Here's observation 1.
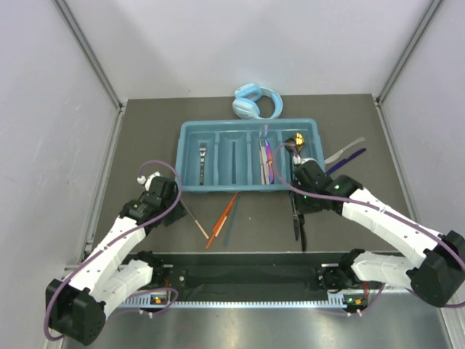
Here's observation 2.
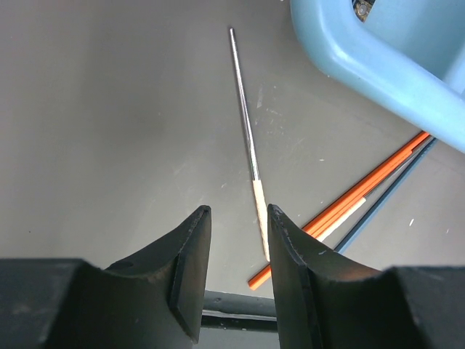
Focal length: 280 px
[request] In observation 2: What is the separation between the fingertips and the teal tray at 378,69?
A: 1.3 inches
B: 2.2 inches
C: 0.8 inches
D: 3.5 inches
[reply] D
